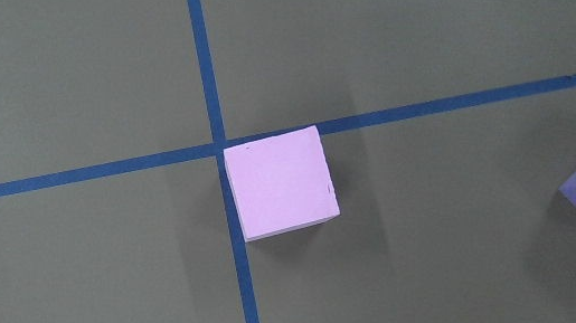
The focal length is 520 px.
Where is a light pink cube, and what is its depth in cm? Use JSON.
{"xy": [279, 176], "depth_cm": 33.6}
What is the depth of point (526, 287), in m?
0.384
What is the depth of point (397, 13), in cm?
40.0
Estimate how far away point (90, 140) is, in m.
0.407
